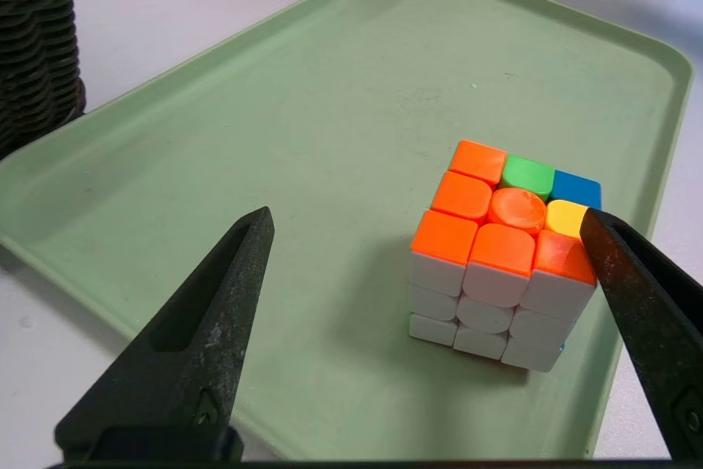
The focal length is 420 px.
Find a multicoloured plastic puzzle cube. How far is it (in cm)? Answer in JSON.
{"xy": [502, 279], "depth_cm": 12.5}
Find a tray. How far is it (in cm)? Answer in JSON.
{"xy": [308, 121], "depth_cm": 24.2}
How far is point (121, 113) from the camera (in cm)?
22.0
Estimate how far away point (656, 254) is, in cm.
9.5
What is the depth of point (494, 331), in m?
0.148
